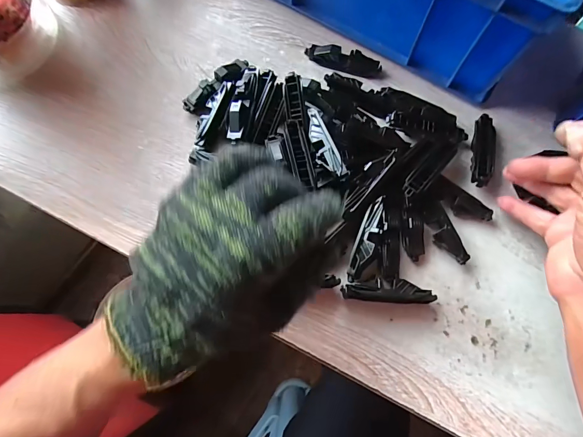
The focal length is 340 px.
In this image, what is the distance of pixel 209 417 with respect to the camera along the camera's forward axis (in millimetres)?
899

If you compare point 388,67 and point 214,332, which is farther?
point 388,67

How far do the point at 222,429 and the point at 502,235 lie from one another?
0.894 m

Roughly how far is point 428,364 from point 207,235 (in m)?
0.224

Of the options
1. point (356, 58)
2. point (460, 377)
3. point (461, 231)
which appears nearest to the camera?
point (460, 377)

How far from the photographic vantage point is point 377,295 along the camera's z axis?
0.290 m

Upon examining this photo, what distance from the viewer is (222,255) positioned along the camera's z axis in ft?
0.599

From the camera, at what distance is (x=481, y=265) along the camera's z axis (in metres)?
0.310

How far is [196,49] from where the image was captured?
1.235ft

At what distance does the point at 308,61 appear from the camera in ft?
1.214

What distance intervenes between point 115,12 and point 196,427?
0.911m

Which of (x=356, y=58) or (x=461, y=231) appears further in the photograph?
(x=356, y=58)

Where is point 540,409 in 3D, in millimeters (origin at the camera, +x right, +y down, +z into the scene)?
(209, 161, 276)

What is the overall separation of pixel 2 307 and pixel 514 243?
139.2cm

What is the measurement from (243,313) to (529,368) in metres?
0.262

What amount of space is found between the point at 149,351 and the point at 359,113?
27.2 centimetres

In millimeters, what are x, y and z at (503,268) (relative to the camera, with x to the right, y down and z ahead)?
(199, 47, 310)

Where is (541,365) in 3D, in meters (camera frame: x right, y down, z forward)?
(0.218, 0.128, 0.285)

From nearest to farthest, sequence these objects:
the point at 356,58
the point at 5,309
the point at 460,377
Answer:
the point at 460,377
the point at 356,58
the point at 5,309

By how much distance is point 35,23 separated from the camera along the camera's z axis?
37.2 centimetres

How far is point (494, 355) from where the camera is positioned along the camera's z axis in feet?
0.948

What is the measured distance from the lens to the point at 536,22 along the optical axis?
0.248 m
